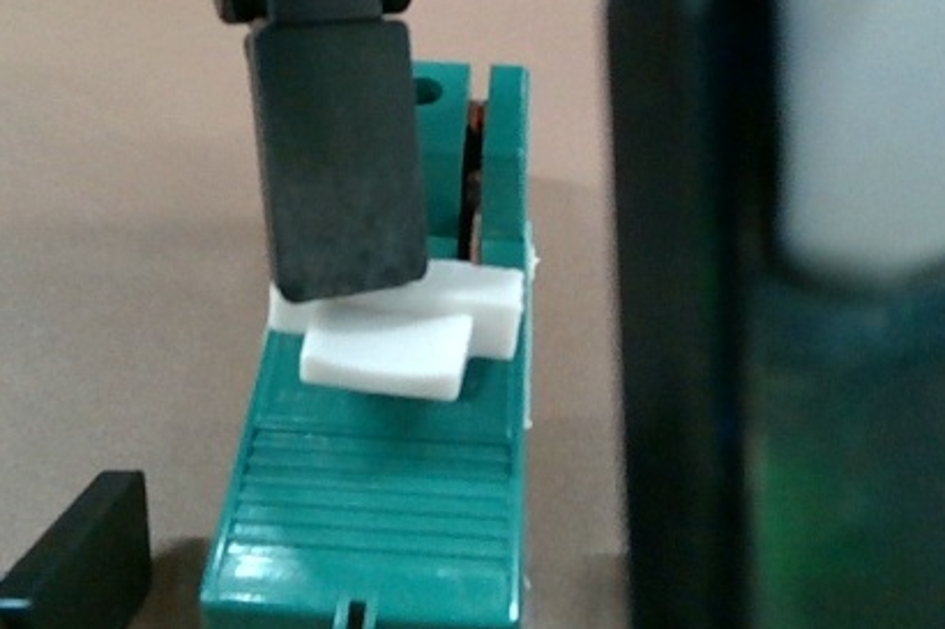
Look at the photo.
**Report fingertip-to-load switch at (x=379, y=512) range.
[1] 2.1 centimetres
[2] 7.8 centimetres
[3] 1.1 centimetres
[4] 4.1 centimetres**
4

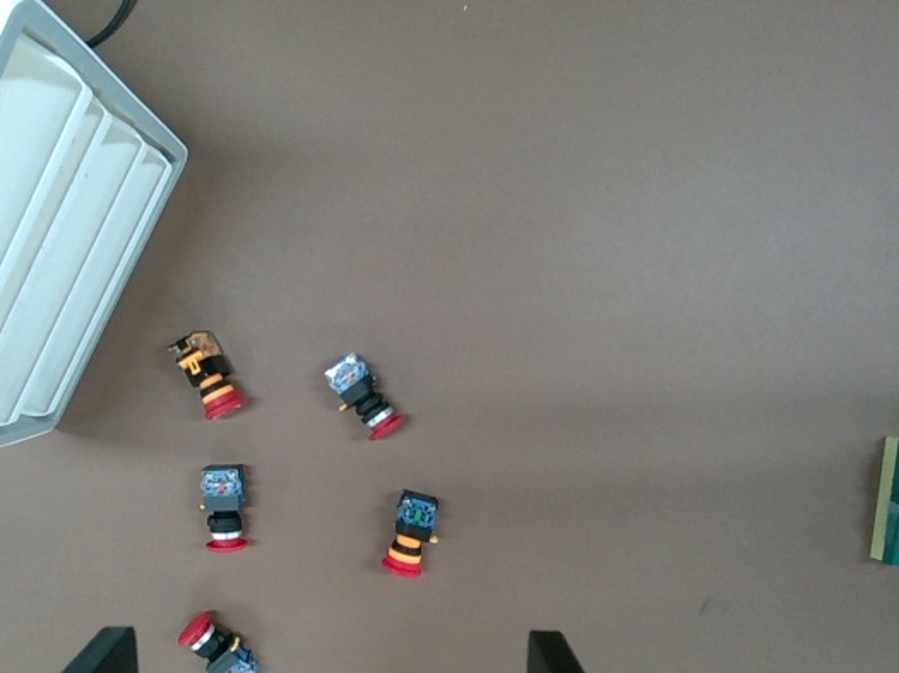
**Report fingertip-to-red-capped buttons at (x=399, y=531) range.
[1] 19.1 centimetres
[2] 44.8 centimetres
[3] 12.4 centimetres
[4] 29.2 centimetres**
2

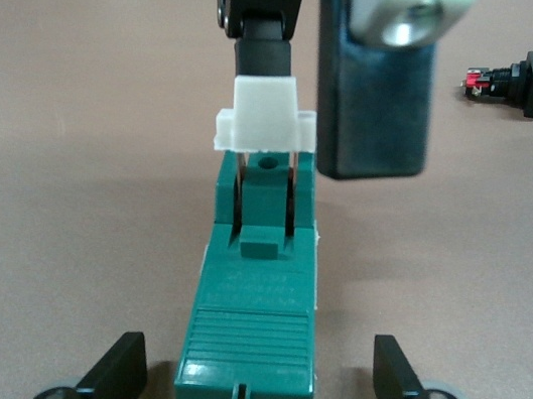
**Report fingertip-to-dark-green load switch at (x=254, y=311) range.
[1] 3.9 centimetres
[2] 0.4 centimetres
[3] 0.9 centimetres
[4] 1.9 centimetres**
1

